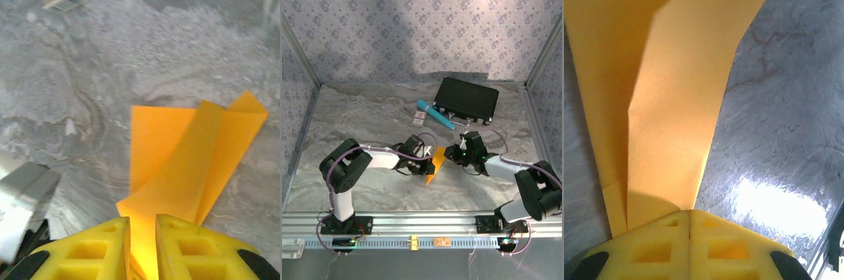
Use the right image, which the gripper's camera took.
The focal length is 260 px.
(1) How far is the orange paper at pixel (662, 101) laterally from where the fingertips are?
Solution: Close to 8 millimetres left.
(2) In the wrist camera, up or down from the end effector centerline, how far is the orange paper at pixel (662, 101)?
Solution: Approximately 47 millimetres up.
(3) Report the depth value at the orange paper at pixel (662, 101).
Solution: It's 74 millimetres away.
